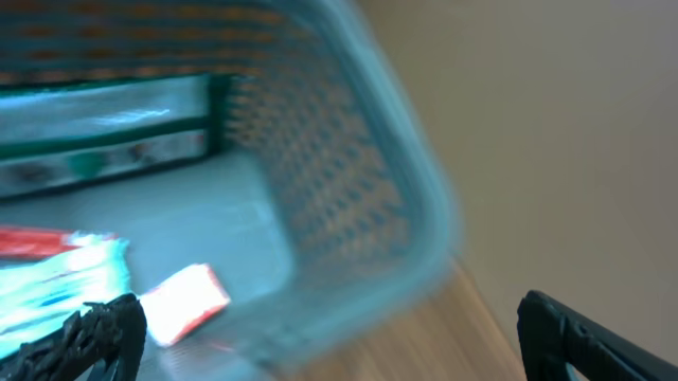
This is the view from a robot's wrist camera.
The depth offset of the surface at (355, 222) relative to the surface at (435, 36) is -17 cm.
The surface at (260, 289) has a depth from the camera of 42 cm.
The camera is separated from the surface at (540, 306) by 8 cm.
